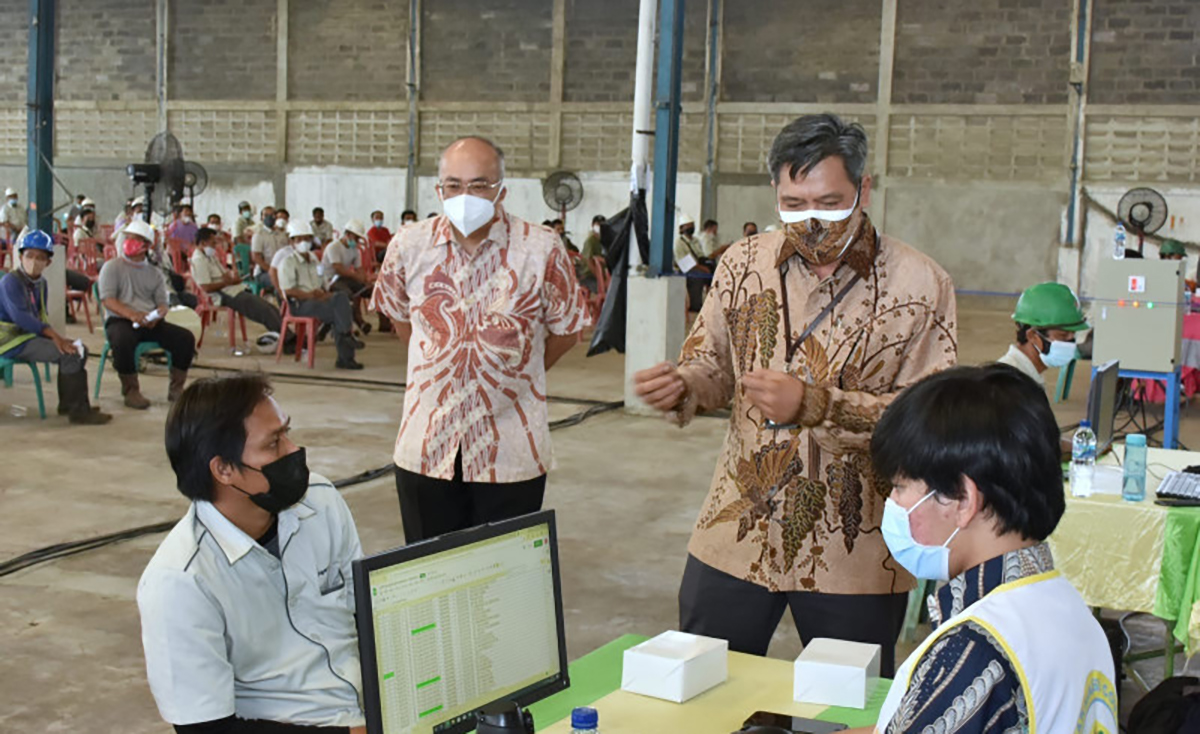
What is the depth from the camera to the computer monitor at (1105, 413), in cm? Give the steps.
Edge pixels: (1105, 362), (1099, 455)
True size across the view ≈ 30.8 cm
Size in pixels = √((1105 − 1099)² + (455 − 362)²) = 93 px
Focal length ≈ 1310 px
Depth = focal length × true size / size in pixels = 1310 × 30.8 / 93 = 433.8 cm
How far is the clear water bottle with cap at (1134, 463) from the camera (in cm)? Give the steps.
Edge pixels: (1136, 433), (1133, 502)
True size across the view ≈ 20.7 cm
Size in pixels = √((1136 − 1133)² + (502 − 433)²) = 69 px
Depth = focal length × true size / size in pixels = 1310 × 20.7 / 69 = 393.0 cm
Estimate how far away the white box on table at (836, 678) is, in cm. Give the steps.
Edge pixels: (793, 674), (879, 674)
True size across the view ≈ 14.1 cm
Size in pixels = 879 − 793 = 86 px
Depth = focal length × true size / size in pixels = 1310 × 14.1 / 86 = 214.8 cm
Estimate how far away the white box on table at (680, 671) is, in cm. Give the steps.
Edge pixels: (621, 666), (727, 666)
True size across the view ≈ 17.3 cm
Size in pixels = 727 − 621 = 106 px
Depth = focal length × true size / size in pixels = 1310 × 17.3 / 106 = 213.8 cm
